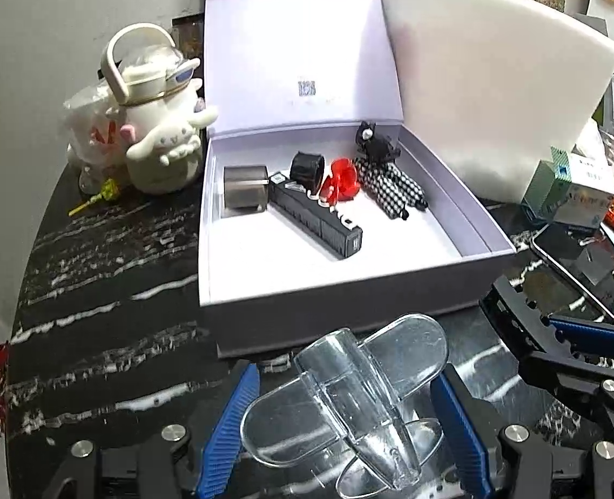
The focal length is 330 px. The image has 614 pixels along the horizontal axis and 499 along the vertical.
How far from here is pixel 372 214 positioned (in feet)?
1.06

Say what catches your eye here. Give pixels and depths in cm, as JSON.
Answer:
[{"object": "open white cardboard box", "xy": [343, 293], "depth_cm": 19.9}]

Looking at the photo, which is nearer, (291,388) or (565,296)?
(291,388)

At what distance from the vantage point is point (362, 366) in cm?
9.9

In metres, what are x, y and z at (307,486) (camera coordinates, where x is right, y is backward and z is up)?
(-0.003, -0.155, -0.135)

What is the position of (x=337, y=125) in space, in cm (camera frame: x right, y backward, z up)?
(3.1, -35.2, 13.9)

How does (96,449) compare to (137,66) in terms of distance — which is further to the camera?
(137,66)

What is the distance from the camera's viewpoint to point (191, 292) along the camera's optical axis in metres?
0.26

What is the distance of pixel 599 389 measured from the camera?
0.09m

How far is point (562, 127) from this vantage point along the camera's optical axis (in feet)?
0.89

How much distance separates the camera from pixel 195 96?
31.7 cm

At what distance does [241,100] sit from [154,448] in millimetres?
342

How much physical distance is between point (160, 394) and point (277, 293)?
11.3cm

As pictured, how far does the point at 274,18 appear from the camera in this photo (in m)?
0.33

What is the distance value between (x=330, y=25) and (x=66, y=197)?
1.360 feet

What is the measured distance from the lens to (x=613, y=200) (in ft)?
0.91

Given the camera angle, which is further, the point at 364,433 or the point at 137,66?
the point at 137,66

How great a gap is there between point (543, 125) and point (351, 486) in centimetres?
38.4
